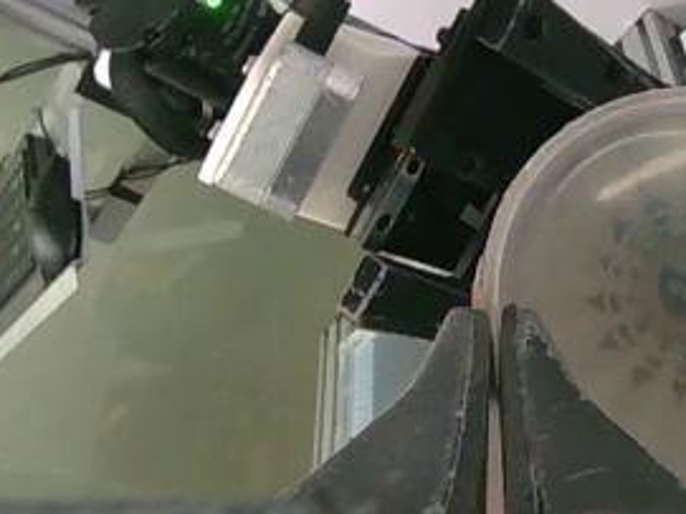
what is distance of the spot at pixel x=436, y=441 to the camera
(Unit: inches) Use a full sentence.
Seen from the camera, the spot at pixel x=436, y=441 lies at a depth of 3.6 in.
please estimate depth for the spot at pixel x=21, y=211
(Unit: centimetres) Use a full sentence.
From where the picture was taken, the spot at pixel x=21, y=211 is about 92.1 cm away.
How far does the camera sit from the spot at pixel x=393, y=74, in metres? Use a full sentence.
Along the camera's viewing axis, the spot at pixel x=393, y=74 is 0.298 m out.
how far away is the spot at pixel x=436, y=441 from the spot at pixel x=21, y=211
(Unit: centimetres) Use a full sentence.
The vector from the spot at pixel x=21, y=211 to the spot at pixel x=436, y=441 has a length of 88.0 cm.
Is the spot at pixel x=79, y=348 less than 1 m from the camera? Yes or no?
no
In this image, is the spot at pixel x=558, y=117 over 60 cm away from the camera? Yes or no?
no
